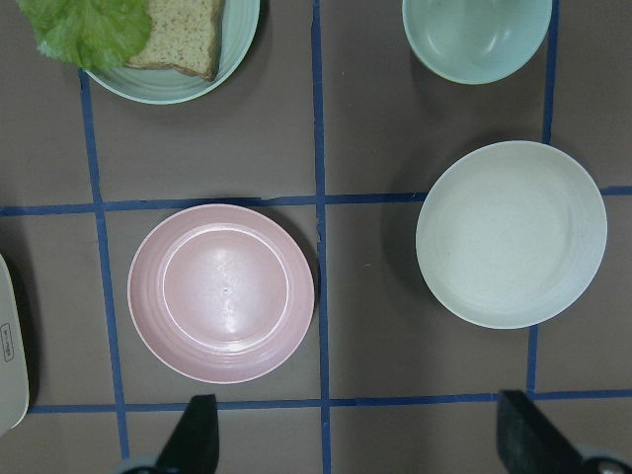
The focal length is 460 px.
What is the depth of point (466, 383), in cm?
53.7
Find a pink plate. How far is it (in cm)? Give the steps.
Pixel: (220, 283)
Edge pixels: (127, 293), (313, 293)
Apparent size = 313 - 127 = 186 px
Physical size ≈ 20.5 cm
Depth = focal length · physical size / apparent size = 460 · 20.5 / 186 = 50.7 cm
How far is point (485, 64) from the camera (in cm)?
45.4
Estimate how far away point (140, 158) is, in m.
0.49
